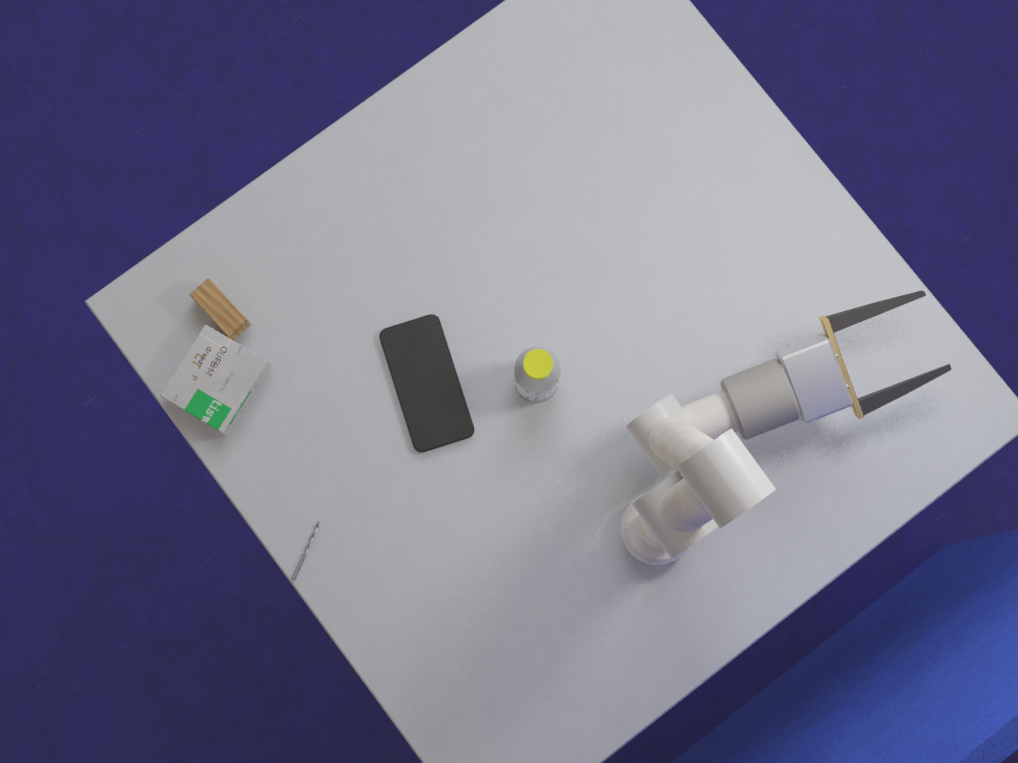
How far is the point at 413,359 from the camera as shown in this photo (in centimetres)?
166.3

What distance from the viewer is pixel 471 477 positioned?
165.0cm

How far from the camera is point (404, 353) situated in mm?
1664

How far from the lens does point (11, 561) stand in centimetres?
228.8

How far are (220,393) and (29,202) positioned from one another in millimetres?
909

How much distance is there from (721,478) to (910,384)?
37.2 centimetres

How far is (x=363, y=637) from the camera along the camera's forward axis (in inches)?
63.83

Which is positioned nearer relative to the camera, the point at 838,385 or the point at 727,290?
the point at 838,385

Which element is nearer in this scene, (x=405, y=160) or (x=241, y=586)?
(x=405, y=160)

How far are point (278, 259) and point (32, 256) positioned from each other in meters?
0.831

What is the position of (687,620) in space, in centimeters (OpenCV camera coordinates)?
(18.8, 25.2, 162.6)

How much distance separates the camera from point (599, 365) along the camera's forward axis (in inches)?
65.78

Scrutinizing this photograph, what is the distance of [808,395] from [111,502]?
3.865 feet

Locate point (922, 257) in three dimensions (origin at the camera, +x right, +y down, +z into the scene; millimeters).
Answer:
(634, -190, 2371)

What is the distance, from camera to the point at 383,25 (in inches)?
95.70

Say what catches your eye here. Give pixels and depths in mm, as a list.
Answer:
- bottle (537, 375): 1560 mm
- block (220, 309): 1650 mm

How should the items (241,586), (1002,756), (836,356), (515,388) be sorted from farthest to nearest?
1. (241,586)
2. (515,388)
3. (836,356)
4. (1002,756)

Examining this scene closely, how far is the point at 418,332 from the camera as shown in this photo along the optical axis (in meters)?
1.668
